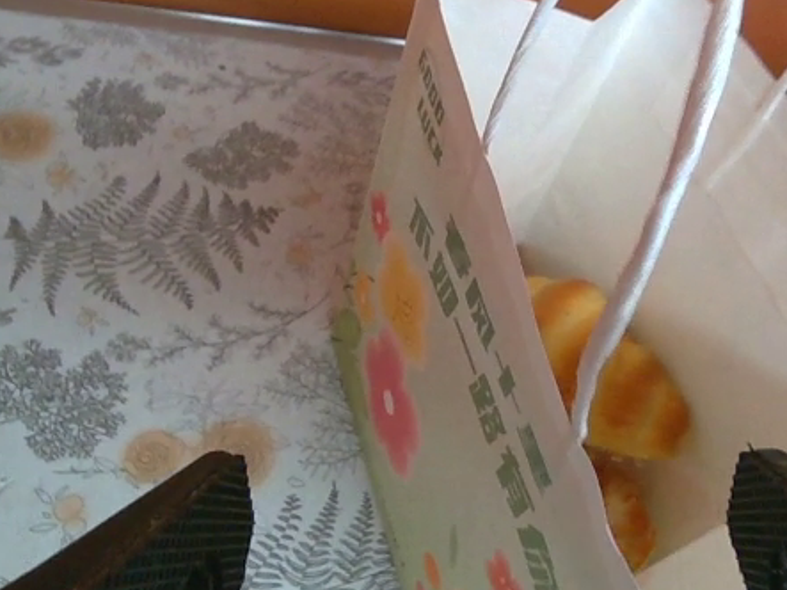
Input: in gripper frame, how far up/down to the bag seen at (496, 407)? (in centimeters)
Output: 6 cm down
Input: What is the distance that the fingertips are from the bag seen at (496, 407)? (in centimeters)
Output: 11 cm
